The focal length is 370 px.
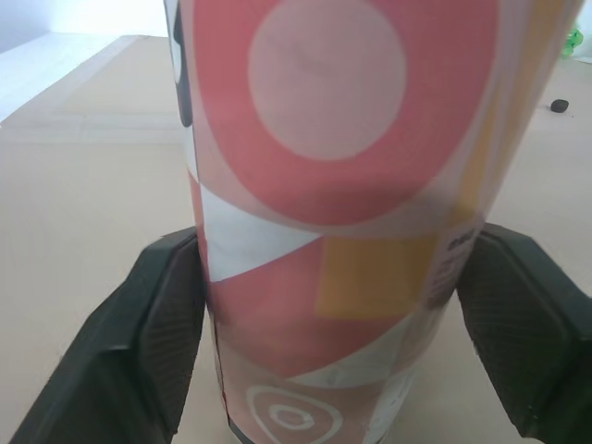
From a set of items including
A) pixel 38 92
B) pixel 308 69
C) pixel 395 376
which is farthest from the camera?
pixel 38 92

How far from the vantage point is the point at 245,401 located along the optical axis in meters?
0.09

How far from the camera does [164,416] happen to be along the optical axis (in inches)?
2.50

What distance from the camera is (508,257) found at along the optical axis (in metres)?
0.07

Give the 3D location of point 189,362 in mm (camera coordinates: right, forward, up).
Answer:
(-22, 73, -28)

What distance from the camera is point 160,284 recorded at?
0.06 metres

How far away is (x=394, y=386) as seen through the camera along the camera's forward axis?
78 mm

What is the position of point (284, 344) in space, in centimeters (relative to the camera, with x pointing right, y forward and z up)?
(-0.3, 6.8, -2.3)

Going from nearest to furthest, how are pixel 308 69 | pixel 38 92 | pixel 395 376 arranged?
pixel 308 69 → pixel 395 376 → pixel 38 92

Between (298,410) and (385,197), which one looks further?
(298,410)

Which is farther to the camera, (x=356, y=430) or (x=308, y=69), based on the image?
(x=356, y=430)

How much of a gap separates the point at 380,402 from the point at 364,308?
0.03m

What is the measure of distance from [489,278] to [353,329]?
3.0 cm

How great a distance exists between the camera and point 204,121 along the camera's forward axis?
5.7 centimetres

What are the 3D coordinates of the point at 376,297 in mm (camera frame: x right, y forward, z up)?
(13, 61, -13)

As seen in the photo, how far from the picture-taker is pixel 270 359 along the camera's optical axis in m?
0.07

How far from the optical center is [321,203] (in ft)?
0.18

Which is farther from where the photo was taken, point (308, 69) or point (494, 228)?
point (494, 228)

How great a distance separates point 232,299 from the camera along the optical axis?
69 mm

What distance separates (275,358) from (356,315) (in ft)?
0.06

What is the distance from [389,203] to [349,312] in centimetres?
2.0

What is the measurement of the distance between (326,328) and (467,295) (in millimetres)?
36

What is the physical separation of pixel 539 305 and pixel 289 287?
0.136ft
